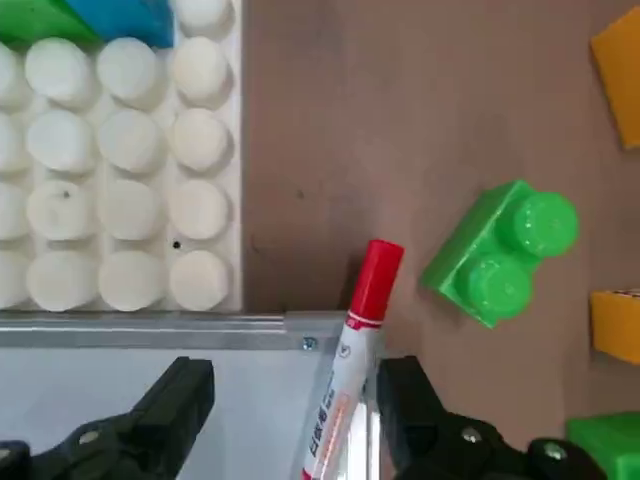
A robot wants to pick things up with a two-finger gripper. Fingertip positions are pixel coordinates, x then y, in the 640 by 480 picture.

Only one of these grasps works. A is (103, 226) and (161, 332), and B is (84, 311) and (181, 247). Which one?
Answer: A

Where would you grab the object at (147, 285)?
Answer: [[113, 227], [153, 329]]

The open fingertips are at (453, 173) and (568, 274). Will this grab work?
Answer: Yes

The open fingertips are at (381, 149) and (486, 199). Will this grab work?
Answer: No

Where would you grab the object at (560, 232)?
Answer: [[440, 212], [536, 292]]

